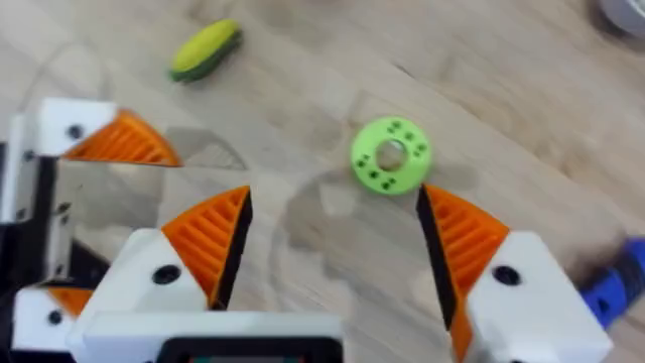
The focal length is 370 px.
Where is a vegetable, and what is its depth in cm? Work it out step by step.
Location: (205, 50)
Edge pixels: (175, 80), (234, 21)
Apparent span = sqrt((234 - 175)^2 + (80 - 21)^2) = 83 px
Actual span ≈ 9.4 cm
Distance from the camera = focal length * actual span / apparent span = 370 * 9.4 / 83 = 41.9 cm
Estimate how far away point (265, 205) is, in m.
0.436
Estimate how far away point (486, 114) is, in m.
0.428
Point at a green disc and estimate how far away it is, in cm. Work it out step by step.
Location: (391, 154)
Edge pixels: (351, 155), (431, 155)
Apparent span = 431 - 351 = 80 px
Actual span ≈ 8.9 cm
Distance from the camera = focal length * actual span / apparent span = 370 * 8.9 / 80 = 41.2 cm
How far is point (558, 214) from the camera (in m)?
0.427
